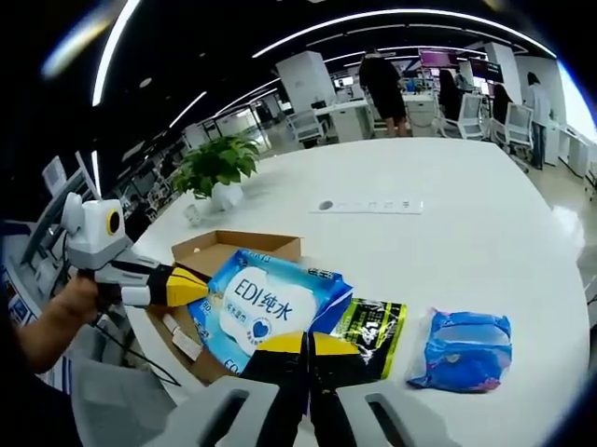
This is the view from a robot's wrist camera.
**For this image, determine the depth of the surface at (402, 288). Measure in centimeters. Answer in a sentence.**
The surface at (402, 288) lies at roughly 28.4 centimeters from the camera.

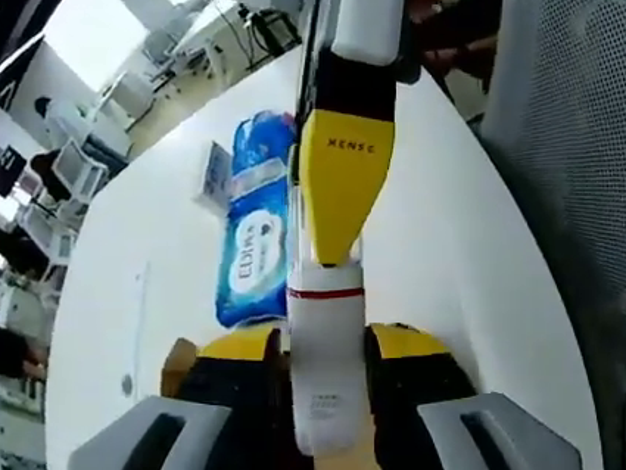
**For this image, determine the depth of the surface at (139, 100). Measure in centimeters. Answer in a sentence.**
The surface at (139, 100) lies at roughly 385.2 centimeters from the camera.

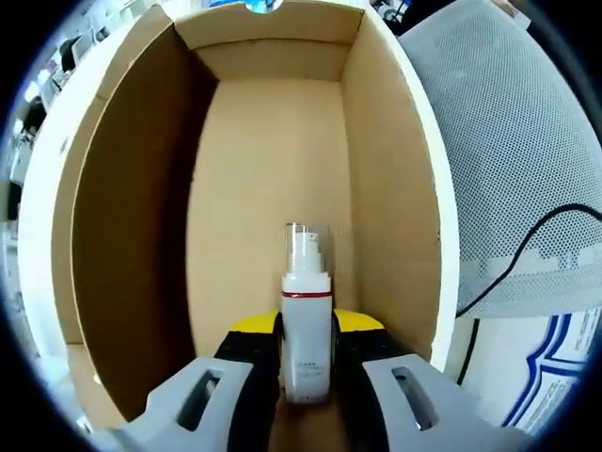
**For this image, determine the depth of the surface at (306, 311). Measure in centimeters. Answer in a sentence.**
The surface at (306, 311) lies at roughly 9.9 centimeters from the camera.

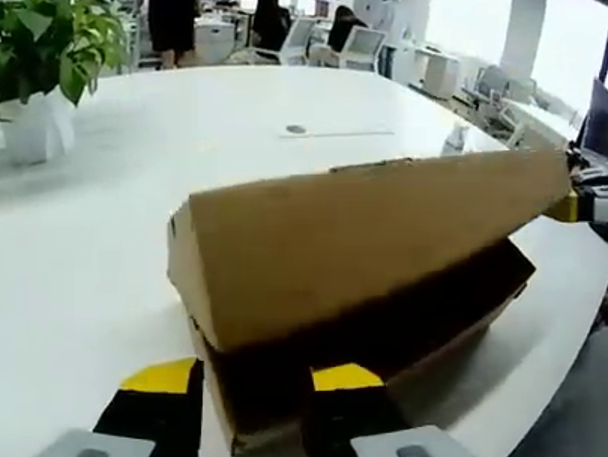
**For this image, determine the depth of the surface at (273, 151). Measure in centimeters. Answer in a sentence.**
The surface at (273, 151) lies at roughly 51.7 centimeters from the camera.

